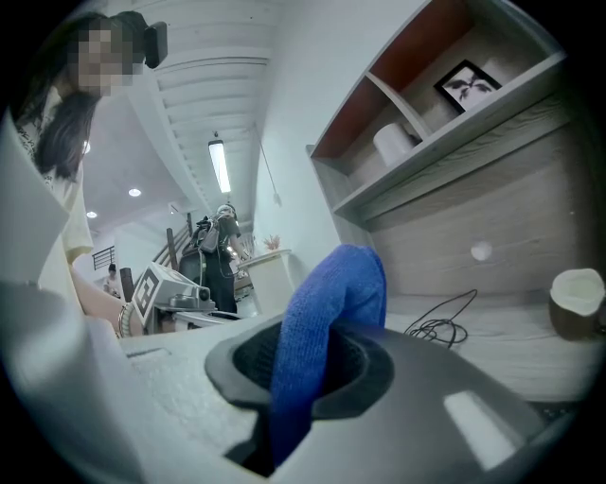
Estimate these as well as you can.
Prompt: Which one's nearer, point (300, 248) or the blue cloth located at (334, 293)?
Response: the blue cloth located at (334, 293)

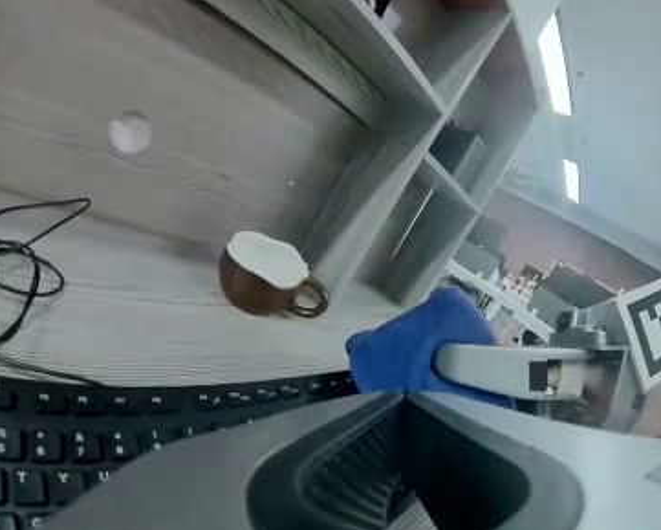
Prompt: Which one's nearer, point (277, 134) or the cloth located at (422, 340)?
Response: the cloth located at (422, 340)

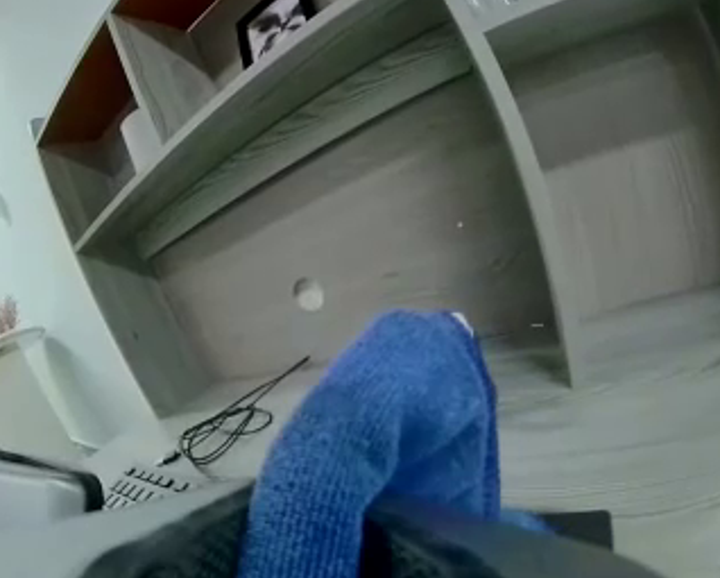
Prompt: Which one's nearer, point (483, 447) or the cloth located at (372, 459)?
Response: the cloth located at (372, 459)

